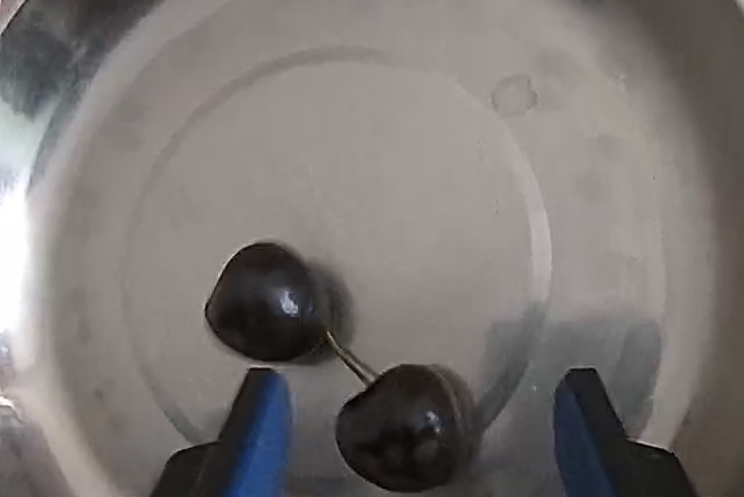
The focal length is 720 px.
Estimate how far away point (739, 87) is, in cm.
13.6
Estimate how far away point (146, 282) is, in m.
0.185
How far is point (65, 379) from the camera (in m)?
0.184
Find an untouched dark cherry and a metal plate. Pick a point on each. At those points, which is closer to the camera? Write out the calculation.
Untouched dark cherry: at (403, 432), depth ≈ 14.0 cm
Metal plate: at (435, 46), depth ≈ 17.9 cm
Compare the depths: 14.0 < 17.9
Closer to the camera: untouched dark cherry
